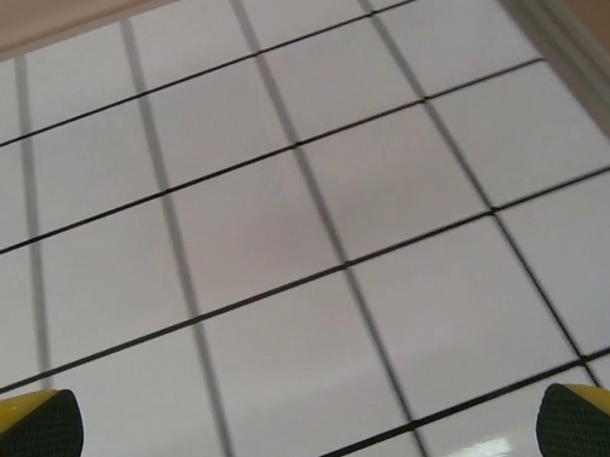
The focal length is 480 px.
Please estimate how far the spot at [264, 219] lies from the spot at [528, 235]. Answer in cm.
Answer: The direct distance between the spot at [264, 219] and the spot at [528, 235] works out to 16.8 cm.
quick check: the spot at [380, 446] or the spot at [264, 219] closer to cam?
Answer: Between the spot at [380, 446] and the spot at [264, 219], the one closer to the camera is the spot at [380, 446].
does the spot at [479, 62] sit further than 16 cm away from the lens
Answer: Yes.
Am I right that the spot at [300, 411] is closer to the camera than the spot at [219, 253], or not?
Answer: Yes.
